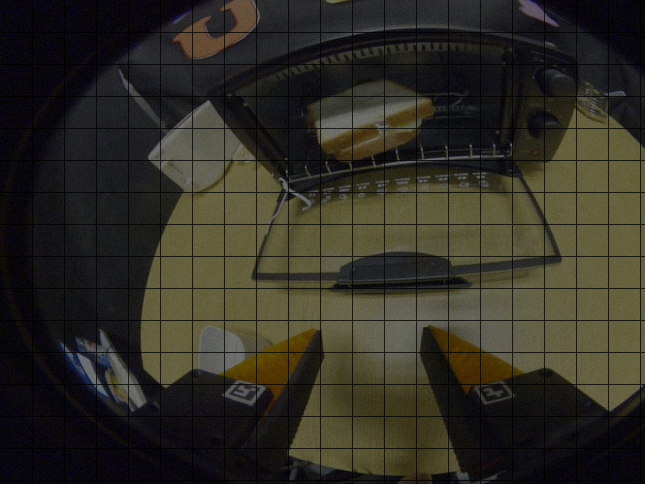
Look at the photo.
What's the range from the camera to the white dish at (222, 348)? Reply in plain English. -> Measured from the camera, the white dish at (222, 348) is 8.5 inches away.
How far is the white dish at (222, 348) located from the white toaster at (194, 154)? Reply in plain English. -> The direct distance between the white dish at (222, 348) and the white toaster at (194, 154) works out to 14.5 inches.
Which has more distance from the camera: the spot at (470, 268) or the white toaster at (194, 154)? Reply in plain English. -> Of the two, the white toaster at (194, 154) and the spot at (470, 268), the farther is the white toaster at (194, 154).
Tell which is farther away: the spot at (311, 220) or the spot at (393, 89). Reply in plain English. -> Checking the spot at (311, 220) against the spot at (393, 89), the farther from the camera turns out to be the spot at (311, 220).
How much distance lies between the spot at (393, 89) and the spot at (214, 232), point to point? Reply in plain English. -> The distance separating the spot at (393, 89) and the spot at (214, 232) is roughly 13.3 inches.
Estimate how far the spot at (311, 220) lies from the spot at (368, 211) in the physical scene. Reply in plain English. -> As the crow flies, the spot at (368, 211) to the spot at (311, 220) is 2.7 inches.
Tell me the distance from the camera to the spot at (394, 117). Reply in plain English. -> Judging by eye, the spot at (394, 117) is 6.3 inches from the camera.
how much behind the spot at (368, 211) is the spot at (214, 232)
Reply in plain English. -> From the camera, the spot at (214, 232) is more distant than the spot at (368, 211) by 4.4 inches.
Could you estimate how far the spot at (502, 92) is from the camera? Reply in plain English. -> From the viewpoint of this photo, the spot at (502, 92) is 4.2 inches away.
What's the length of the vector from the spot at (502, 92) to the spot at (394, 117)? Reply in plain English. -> The distance separating the spot at (502, 92) and the spot at (394, 117) is roughly 4.3 inches.
